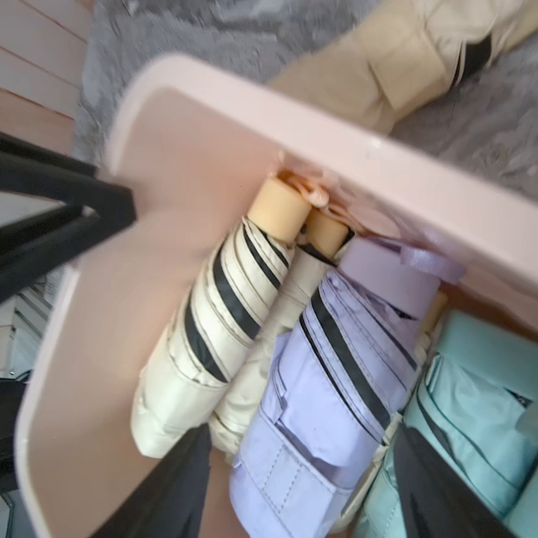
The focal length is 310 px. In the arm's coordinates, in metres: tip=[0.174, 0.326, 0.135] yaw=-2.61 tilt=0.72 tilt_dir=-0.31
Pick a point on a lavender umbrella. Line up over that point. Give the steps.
Lavender umbrella: pixel (334, 340)
Going straight down, the gripper lands at: (354, 400)
Gap right in the picture: about -0.010 m
Gap up in the picture: about 0.023 m
Picture right, in the arm's axes = (cos(yaw), sin(yaw)) = (cos(-2.61), sin(-2.61)) = (-0.862, -0.507)
Picture up, in the arm's axes = (-sin(yaw), cos(yaw)) = (0.507, -0.862)
Move = gap right * picture right + gap up * picture up = -0.010 * (-0.862, -0.507) + 0.023 * (0.507, -0.862) = (0.020, -0.015) m
Goal = tip + move = (0.174, 0.326) + (0.020, -0.015) = (0.194, 0.311) m
Length of the move = sqrt(0.020^2 + (-0.015)^2) = 0.025 m
Lined up before the move (within 0.02 m)? 0.025 >= 0.02, so no
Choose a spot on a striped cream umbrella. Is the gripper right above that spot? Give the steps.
Striped cream umbrella: pixel (216, 321)
Going straight down, the gripper lands at: (354, 400)
Gap right in the picture: about -0.065 m
Gap up in the picture: about 0.030 m
Picture right, in the arm's axes = (cos(yaw), sin(yaw)) = (cos(-2.61), sin(-2.61)) = (-0.862, -0.507)
Picture up, in the arm's axes = (-sin(yaw), cos(yaw)) = (0.507, -0.862)
Move = gap right * picture right + gap up * picture up = -0.065 * (-0.862, -0.507) + 0.030 * (0.507, -0.862) = (0.071, 0.007) m
Goal = tip + move = (0.174, 0.326) + (0.071, 0.007) = (0.245, 0.333) m
Length of the move = sqrt(0.071^2 + 0.007^2) = 0.071 m
Lined up (within 0.02 m)? 0.071 >= 0.02, so no
